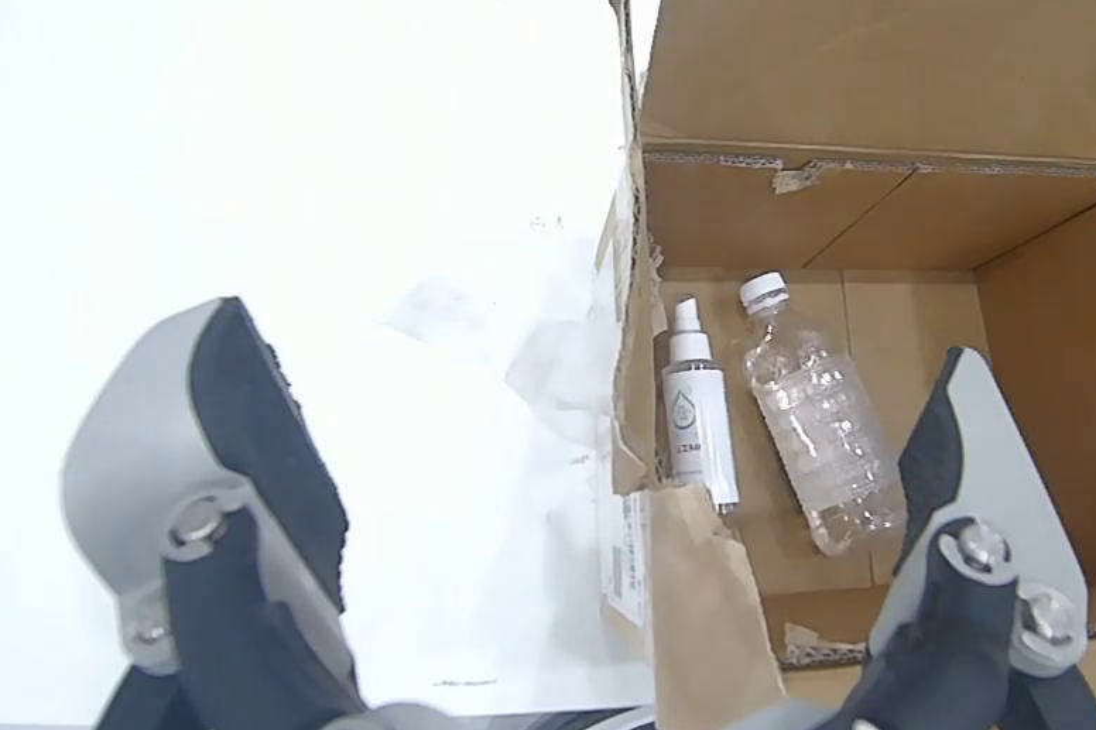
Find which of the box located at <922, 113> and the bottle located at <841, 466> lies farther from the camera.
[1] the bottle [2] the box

1

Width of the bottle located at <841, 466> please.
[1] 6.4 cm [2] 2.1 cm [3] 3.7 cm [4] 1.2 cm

1

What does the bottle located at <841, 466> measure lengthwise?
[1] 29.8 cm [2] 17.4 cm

2

